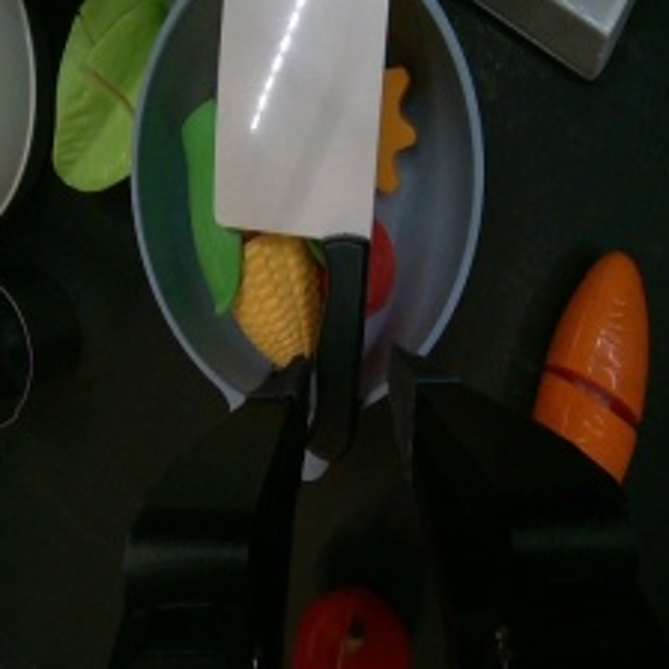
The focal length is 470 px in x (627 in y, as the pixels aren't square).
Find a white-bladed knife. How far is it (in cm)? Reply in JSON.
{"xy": [306, 73], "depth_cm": 13.5}
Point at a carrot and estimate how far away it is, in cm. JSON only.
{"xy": [598, 359], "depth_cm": 15.8}
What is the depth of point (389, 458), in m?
0.21
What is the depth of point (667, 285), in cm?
17.2
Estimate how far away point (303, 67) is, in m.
0.14
